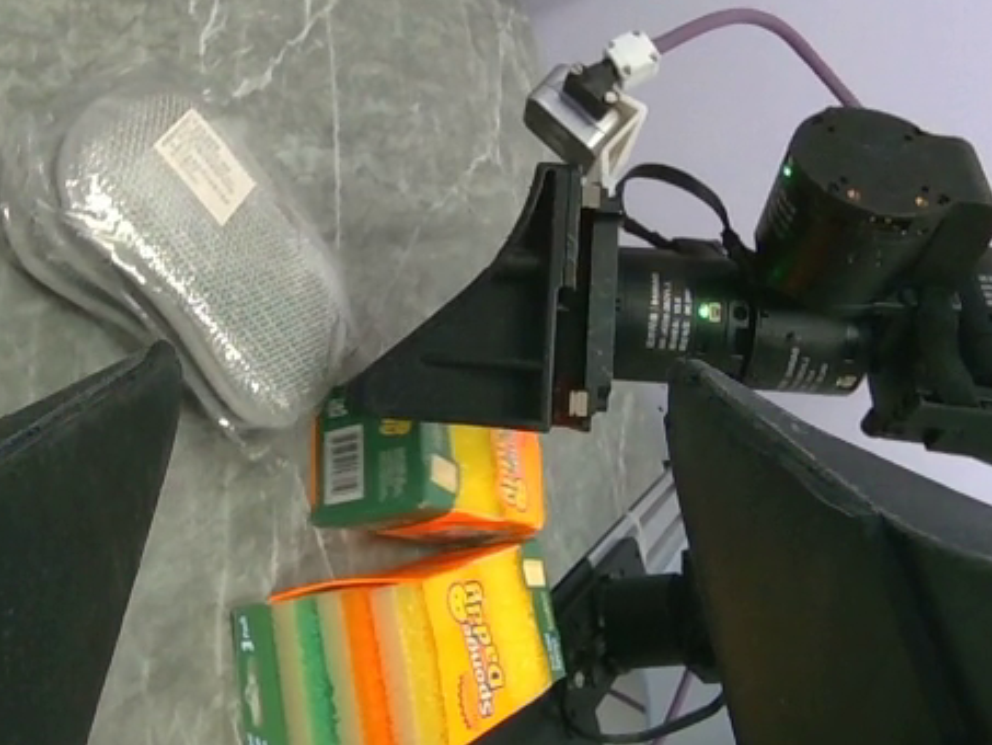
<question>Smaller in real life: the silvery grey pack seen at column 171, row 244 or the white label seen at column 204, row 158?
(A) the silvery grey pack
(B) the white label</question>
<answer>B</answer>
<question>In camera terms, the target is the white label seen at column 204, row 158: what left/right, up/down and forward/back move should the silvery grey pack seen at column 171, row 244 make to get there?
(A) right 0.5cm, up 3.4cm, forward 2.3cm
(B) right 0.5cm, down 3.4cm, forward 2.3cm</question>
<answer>A</answer>
